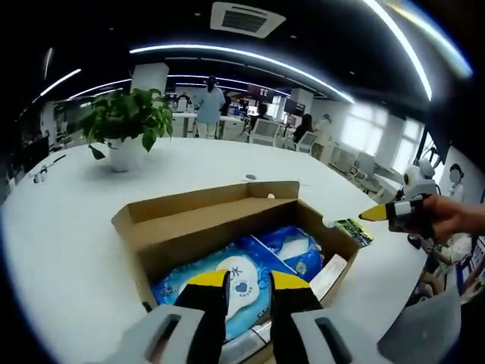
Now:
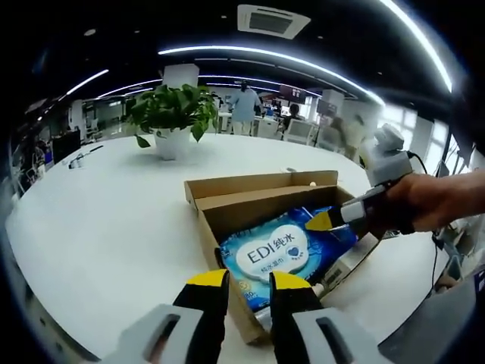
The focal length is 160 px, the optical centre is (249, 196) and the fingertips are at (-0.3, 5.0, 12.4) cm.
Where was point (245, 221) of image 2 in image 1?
[187, 252]
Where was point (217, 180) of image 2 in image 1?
[161, 199]
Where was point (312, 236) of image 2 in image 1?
[263, 268]
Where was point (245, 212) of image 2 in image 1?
[186, 243]
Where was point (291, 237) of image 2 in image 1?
[238, 271]
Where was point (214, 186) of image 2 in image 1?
[159, 206]
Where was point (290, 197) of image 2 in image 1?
[238, 221]
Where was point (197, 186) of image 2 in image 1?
[139, 209]
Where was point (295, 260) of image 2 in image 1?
[244, 297]
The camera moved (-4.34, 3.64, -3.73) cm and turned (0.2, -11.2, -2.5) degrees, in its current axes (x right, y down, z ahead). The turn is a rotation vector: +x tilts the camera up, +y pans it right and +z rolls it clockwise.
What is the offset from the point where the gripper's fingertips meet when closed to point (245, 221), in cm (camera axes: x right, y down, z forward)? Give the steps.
Match in image 1: (187, 252)
Lens distortion: too large to triangulate
Depth ≈ 23.6 cm
Right of the camera = (x - centre x) × depth / focal length = (245 - 249) × 23.6 / 160 = -0.6 cm
Down from the camera = (y - centre y) × depth / focal length = (221 - 196) × 23.6 / 160 = 3.7 cm
Offset = (right, down, depth) - fingertips = (-0.6, 3.7, 23.6) - (-0.3, 5.0, 12.4) = (-0.3, -1.3, 11.2) cm
Is that point where the fingertips would close? no
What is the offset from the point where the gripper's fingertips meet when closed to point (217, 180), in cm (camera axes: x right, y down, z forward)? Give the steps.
Match in image 1: (161, 199)
Lens distortion: too large to triangulate
Depth ≈ 34.4 cm
Right of the camera ≈ -7.1 cm
Down from the camera ≈ -3.5 cm
Offset = (right, down, depth) - fingertips = (-7.1, -3.5, 34.4) - (-0.3, 5.0, 12.4) = (-6.8, -8.5, 22.0) cm
Is that point where the fingertips would close? no
